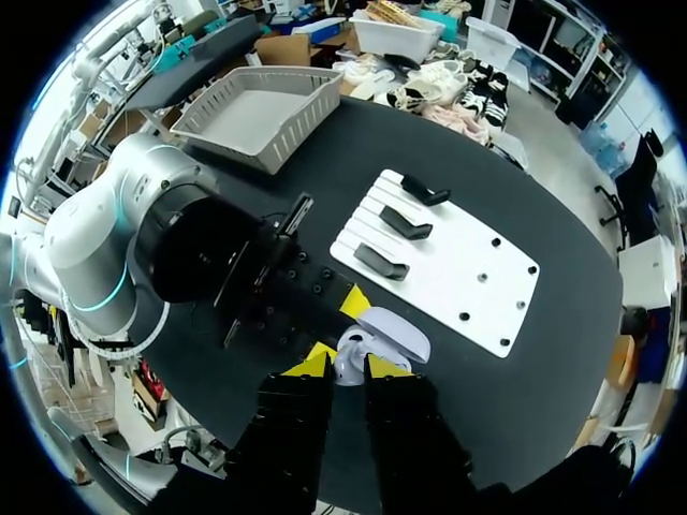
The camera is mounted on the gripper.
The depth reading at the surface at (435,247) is 29.0 centimeters.
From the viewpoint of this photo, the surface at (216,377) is 28.7 centimeters away.
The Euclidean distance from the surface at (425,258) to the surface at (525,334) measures 20.6 centimeters.
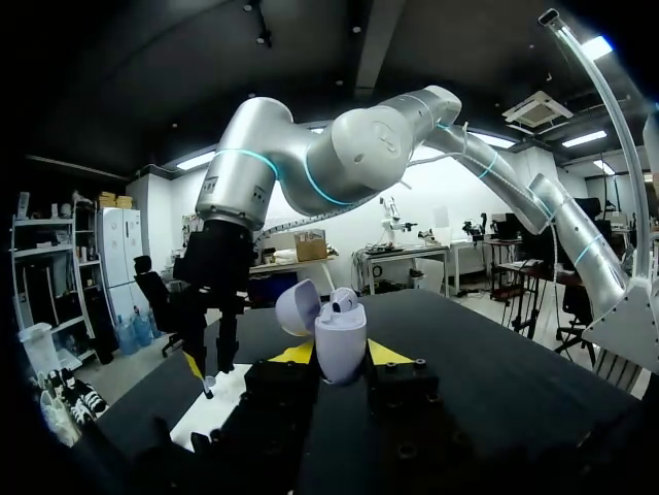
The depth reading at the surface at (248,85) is 200.4 centimeters.
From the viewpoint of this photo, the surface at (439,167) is 311.6 centimeters away.
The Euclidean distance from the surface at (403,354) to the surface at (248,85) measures 331.8 centimeters.
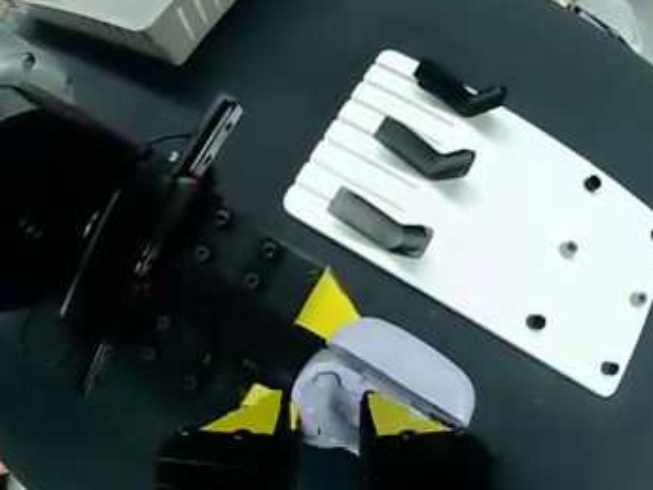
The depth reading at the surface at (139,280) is 13.7 centimeters.
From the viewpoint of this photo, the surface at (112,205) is 13.1 centimeters away.
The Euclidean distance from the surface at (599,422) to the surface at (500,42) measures 33.7 centimeters.
